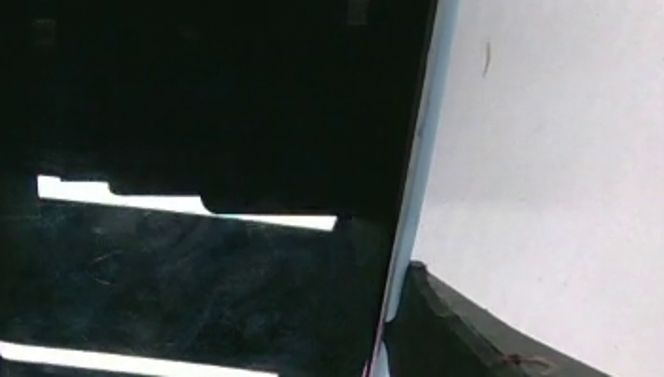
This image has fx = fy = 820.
The point at [541, 311] sits 0.196 m from the camera.
The point at [629, 311] has a depth from the camera of 0.198 m.
Seen from the camera, the point at [405, 112] lies at a depth of 0.130 m.
The z-distance from the camera to the point at [585, 230] is 0.186 m.
For the point at [216, 29] versus the point at [608, 23], closer to the camera is the point at [216, 29].
